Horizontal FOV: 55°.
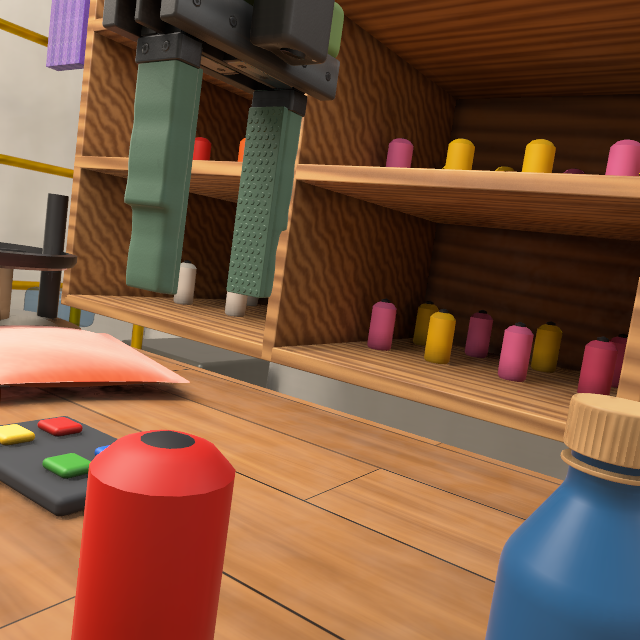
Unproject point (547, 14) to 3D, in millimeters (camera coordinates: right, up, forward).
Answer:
(392, 526, 1050)

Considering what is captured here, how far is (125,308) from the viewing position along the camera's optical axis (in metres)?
1.440

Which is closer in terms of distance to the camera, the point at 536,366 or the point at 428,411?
the point at 536,366

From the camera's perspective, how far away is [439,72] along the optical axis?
1.432m

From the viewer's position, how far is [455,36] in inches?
47.38

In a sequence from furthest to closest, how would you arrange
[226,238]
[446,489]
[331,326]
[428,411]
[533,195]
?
[428,411] → [226,238] → [331,326] → [533,195] → [446,489]

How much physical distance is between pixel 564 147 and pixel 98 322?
2335mm

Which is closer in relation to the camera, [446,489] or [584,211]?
[446,489]

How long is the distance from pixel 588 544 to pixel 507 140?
1.524m

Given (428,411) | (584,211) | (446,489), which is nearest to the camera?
(446,489)

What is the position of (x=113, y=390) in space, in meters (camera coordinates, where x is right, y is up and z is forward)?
(-0.276, -0.094, 0.814)

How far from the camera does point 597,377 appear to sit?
108.0 centimetres

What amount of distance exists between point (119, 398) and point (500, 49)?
1.010 meters

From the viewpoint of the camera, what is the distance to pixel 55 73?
2.634m

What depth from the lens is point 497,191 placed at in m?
0.929

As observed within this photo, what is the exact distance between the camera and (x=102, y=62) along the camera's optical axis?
5.000 feet

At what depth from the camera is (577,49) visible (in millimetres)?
1183

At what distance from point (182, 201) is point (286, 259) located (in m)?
0.898

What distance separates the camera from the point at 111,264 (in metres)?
1.647

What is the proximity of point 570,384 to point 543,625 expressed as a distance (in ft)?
3.747

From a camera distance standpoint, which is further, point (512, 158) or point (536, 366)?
point (512, 158)

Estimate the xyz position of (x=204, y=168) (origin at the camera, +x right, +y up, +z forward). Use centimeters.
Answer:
(-24.2, 31.8, 127.7)

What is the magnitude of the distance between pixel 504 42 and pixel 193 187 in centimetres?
84.7
